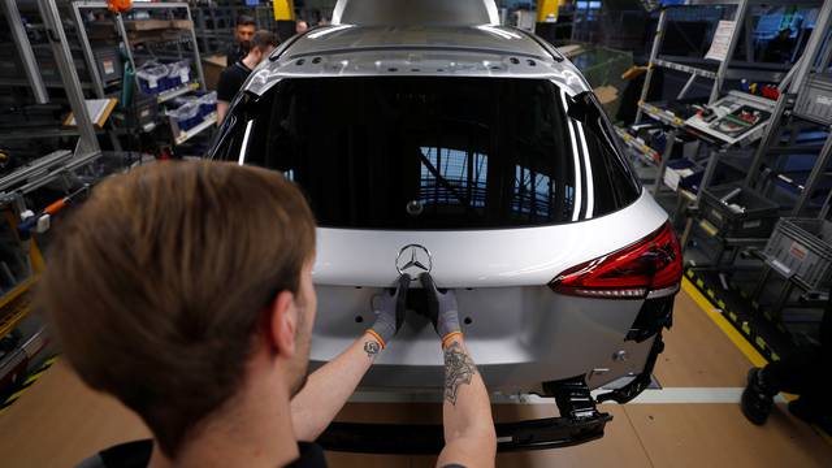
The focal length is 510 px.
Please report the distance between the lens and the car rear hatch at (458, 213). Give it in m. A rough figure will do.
1.48 metres.
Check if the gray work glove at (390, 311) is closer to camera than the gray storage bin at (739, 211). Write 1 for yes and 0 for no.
1
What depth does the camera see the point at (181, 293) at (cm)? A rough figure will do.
67 centimetres.
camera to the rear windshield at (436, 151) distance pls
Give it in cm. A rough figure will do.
159 centimetres.
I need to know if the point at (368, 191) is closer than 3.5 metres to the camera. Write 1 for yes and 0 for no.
1
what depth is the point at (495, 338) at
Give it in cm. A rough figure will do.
149 centimetres.
